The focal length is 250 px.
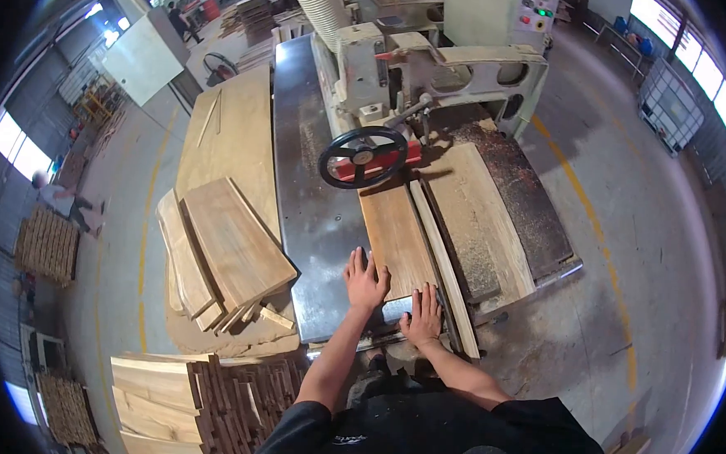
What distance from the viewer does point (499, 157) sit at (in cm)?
77.3

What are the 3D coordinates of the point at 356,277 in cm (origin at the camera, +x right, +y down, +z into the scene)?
(-1.7, 13.2, 65.7)

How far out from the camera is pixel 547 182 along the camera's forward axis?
154.5 cm

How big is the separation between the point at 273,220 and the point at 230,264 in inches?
8.68

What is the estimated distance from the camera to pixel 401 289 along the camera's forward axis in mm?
647

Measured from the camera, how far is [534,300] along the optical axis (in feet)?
4.26

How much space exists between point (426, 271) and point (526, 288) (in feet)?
1.01

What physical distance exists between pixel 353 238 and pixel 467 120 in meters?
0.64

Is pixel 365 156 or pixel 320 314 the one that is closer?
pixel 365 156

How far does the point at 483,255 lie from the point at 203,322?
32.98 inches

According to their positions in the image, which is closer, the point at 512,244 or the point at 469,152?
the point at 512,244

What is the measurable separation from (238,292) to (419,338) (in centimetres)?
49.2

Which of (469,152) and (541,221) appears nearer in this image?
(541,221)

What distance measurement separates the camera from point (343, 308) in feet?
2.19

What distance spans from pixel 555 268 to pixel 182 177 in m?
1.56

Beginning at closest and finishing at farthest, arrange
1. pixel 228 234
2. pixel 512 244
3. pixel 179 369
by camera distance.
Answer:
pixel 179 369 < pixel 512 244 < pixel 228 234

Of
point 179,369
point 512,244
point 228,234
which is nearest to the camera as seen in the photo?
point 179,369

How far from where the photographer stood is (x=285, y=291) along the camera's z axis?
742mm

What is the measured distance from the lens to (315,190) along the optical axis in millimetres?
818

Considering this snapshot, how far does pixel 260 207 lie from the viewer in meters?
0.83

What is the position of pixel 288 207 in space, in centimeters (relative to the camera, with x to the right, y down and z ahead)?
(-24.3, -6.3, 80.7)

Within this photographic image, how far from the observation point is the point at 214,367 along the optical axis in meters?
0.55

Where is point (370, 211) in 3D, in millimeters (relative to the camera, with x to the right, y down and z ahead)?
(22, -44, 737)
